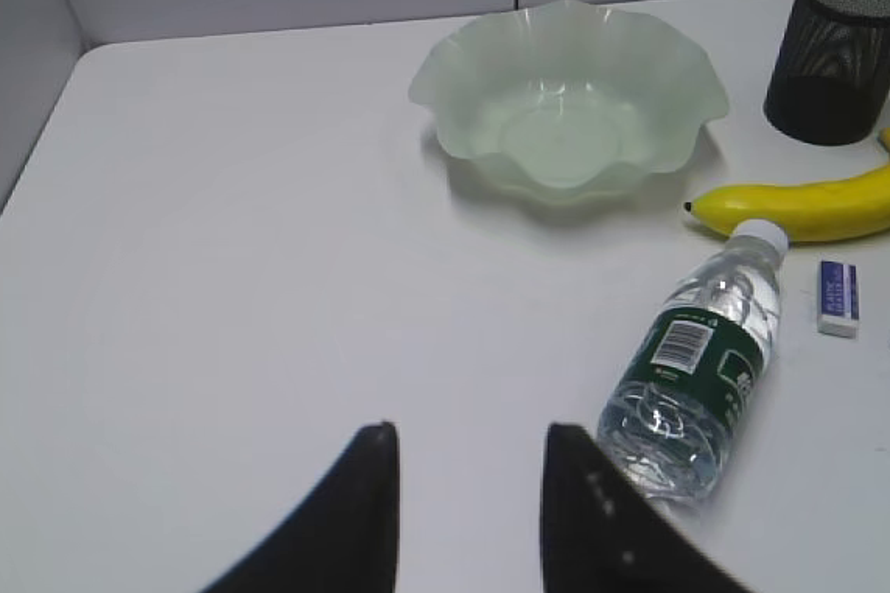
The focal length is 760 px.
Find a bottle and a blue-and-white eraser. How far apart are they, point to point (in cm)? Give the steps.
Bottle: at (674, 410), depth ~ 34.4 cm
Blue-and-white eraser: at (836, 277), depth ~ 45.2 cm
Difference across the image ~ 13.8 cm
Depth difference = 45.2 - 34.4 = 10.8 cm
Straight-line distance = sqrt(difference across the image**2 + depth difference**2) = sqrt(13.8**2 + 10.8**2) = 17.5 cm
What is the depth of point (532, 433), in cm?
40.0
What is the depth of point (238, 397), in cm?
42.6
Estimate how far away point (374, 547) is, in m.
0.09
